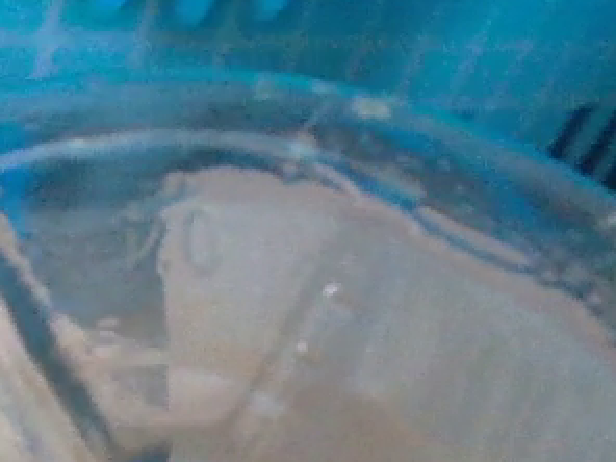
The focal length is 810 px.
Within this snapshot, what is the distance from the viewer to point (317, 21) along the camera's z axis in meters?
0.343

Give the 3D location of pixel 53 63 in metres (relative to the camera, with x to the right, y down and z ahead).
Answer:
(-0.093, -0.061, 0.283)

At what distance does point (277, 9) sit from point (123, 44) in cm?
6.8

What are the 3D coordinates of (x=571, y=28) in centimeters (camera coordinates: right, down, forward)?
(13.8, -10.8, 44.8)

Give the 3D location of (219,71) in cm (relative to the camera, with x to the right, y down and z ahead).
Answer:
(-3.7, -6.6, 33.1)

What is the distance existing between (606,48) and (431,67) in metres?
0.131

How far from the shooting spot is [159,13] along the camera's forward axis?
294mm

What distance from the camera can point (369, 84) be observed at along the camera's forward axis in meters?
0.389

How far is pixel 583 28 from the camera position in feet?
1.488

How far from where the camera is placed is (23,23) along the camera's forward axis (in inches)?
10.44

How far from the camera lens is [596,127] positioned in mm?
538

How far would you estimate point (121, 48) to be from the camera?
0.968ft

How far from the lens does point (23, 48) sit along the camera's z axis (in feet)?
0.891

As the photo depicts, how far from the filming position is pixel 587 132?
1.752ft
